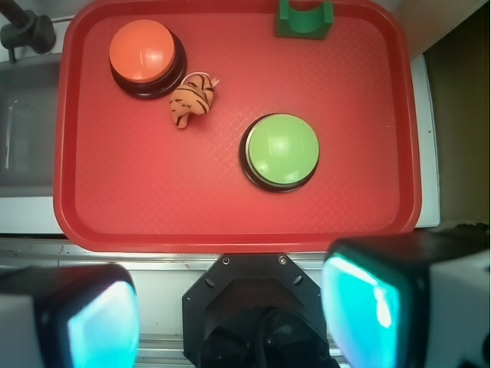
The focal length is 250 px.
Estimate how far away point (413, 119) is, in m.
0.28
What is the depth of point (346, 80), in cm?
29.4
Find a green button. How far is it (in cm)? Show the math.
Pixel: (281, 145)
Opposite edges: (248, 138), (317, 161)
Size in the image = √((317 − 248)² + (161 − 138)²) = 73 px
Real size ≈ 7.3 cm
Depth = focal length × real size ÷ size in the image = 250 × 7.3 ÷ 73 = 25.0 cm
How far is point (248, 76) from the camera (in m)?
0.29
